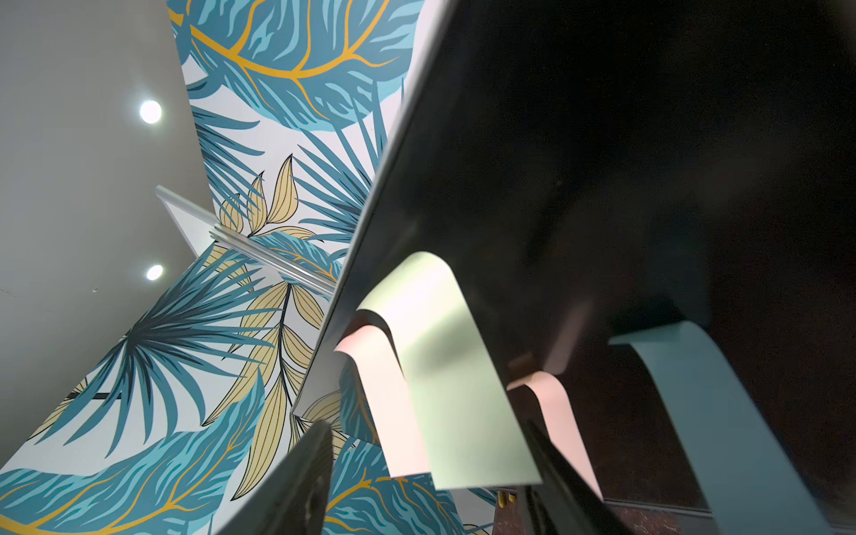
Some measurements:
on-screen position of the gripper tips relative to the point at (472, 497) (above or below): above
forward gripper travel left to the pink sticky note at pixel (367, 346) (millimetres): 62
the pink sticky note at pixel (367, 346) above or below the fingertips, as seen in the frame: above
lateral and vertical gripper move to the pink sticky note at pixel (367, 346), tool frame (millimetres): left by 30 and down by 21
